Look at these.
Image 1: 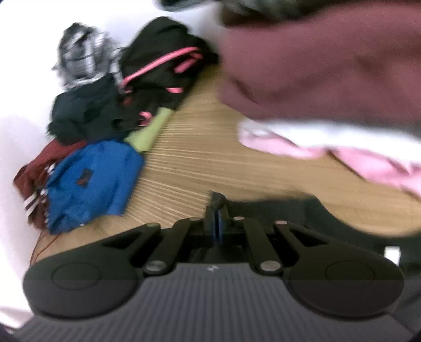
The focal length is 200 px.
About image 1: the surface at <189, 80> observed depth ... 366 mm
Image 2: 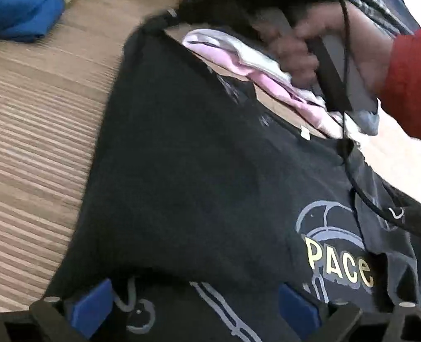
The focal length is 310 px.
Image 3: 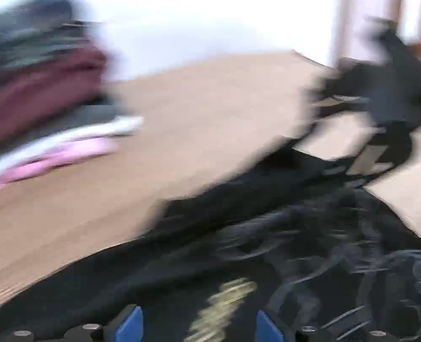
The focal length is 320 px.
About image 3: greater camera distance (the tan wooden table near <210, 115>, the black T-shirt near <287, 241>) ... the tan wooden table
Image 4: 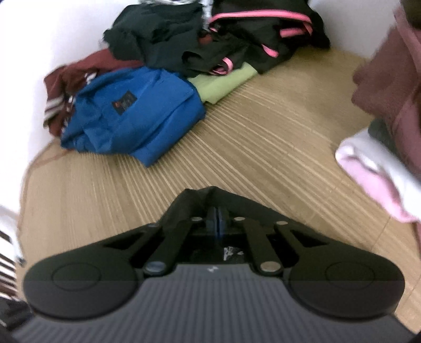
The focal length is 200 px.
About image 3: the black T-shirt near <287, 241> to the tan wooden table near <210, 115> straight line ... 372 mm
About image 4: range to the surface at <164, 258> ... 62 mm
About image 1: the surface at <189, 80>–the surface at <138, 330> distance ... 410 mm
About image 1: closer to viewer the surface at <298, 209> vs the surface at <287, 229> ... the surface at <287, 229>
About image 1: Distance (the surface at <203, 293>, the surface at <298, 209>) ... 141 mm
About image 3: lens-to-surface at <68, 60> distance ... 445 mm
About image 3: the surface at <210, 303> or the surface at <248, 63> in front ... the surface at <210, 303>
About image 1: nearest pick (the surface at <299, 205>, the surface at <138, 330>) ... the surface at <138, 330>
